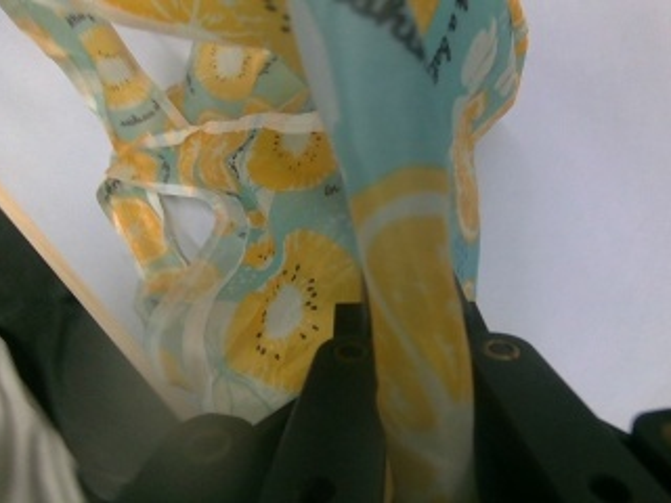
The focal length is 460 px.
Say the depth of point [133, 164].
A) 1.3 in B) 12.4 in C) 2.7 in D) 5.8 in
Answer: B
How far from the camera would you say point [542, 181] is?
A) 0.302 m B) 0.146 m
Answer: A
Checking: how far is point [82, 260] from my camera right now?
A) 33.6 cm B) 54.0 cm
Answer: A
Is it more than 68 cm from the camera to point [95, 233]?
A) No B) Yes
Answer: A
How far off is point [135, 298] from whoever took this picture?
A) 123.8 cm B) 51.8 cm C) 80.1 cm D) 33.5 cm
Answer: D
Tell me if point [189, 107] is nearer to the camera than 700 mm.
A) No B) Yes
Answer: B
